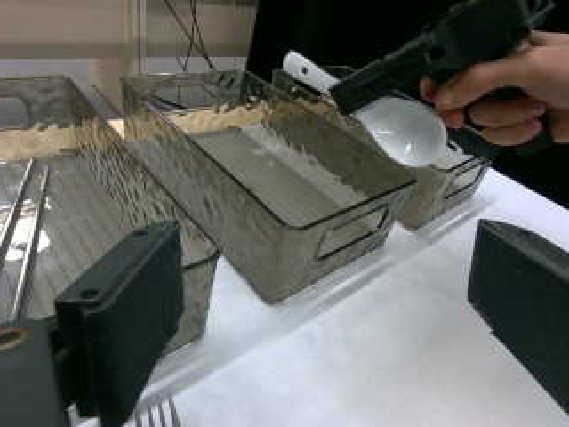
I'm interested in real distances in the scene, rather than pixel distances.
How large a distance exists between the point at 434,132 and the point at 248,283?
176mm

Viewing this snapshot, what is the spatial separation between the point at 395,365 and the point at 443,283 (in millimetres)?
113

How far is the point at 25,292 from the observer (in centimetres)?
25.5

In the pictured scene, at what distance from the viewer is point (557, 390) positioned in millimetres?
71

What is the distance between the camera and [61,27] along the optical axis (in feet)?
3.538

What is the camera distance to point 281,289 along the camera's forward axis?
11.00 inches

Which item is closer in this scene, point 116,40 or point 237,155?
point 237,155

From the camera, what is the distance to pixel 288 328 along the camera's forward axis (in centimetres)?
27.6

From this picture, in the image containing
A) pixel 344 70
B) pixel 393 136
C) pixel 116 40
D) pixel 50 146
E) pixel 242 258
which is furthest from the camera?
pixel 116 40

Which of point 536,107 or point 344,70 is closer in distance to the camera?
point 536,107

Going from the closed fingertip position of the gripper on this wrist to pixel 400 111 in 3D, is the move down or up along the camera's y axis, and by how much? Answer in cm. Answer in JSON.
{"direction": "up", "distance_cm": 8.0}

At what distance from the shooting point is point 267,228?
0.257 meters

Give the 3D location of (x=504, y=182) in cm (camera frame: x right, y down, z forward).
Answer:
(32.2, -4.6, 55.3)

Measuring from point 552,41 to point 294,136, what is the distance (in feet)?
0.838

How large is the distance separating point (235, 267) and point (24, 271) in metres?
0.144

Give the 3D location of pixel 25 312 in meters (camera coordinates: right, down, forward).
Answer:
(-0.161, 0.061, 0.243)

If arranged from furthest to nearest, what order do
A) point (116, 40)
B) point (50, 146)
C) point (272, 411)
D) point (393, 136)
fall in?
point (116, 40), point (50, 146), point (393, 136), point (272, 411)

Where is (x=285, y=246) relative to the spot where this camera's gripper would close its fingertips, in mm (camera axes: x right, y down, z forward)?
(-13, 14, 138)

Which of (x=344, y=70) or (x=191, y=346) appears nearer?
(x=191, y=346)

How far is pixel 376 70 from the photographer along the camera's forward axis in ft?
0.840

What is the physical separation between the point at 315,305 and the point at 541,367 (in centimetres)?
22.9

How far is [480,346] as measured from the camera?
0.297 metres

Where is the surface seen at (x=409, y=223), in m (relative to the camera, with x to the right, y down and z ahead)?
(0.133, 0.010, 0.404)

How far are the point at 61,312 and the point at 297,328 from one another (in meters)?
0.228

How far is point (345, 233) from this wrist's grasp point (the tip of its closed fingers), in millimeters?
264

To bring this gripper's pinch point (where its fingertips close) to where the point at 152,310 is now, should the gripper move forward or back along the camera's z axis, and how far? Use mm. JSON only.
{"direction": "back", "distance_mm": 33}

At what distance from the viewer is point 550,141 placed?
0.837 ft
